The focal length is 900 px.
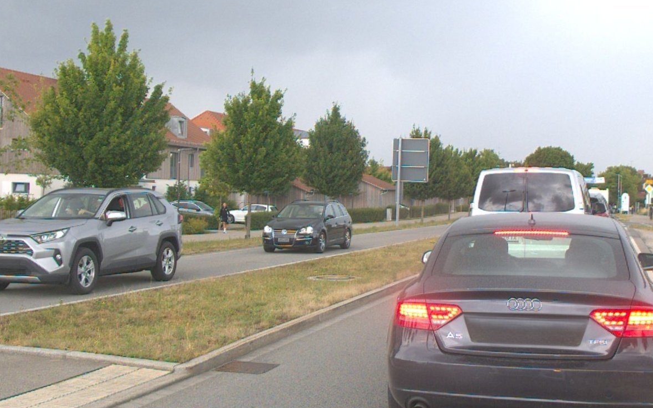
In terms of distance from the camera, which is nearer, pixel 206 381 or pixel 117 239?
pixel 206 381

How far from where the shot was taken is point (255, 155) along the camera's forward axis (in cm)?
3907

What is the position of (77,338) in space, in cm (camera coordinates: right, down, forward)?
(-258, 132, 931)

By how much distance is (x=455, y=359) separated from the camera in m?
5.08

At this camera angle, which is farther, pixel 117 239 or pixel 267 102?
pixel 267 102

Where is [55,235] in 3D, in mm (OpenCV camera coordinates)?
(-4116, 458, 13616)

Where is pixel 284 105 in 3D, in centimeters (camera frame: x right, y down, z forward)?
(-191, -426, 4069)

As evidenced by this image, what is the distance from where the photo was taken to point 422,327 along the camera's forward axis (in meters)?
5.22

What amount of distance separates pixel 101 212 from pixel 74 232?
111cm

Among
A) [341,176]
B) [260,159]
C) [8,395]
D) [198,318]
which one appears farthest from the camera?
[341,176]

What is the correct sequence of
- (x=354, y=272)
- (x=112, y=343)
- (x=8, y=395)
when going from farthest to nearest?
(x=354, y=272), (x=112, y=343), (x=8, y=395)

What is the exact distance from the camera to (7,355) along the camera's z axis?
27.5ft

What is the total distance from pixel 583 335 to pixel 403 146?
57.2 meters

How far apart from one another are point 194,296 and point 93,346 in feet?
14.3

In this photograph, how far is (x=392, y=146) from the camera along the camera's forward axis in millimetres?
61481

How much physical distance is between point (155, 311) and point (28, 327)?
1764 millimetres

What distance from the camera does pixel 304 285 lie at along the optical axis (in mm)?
14936

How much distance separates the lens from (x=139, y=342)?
350 inches

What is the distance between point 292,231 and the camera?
25.5 m

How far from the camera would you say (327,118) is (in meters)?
51.7

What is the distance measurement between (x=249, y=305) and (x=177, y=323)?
1669 mm

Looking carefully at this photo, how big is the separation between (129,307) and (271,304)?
1.86m

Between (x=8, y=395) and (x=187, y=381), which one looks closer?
(x=8, y=395)
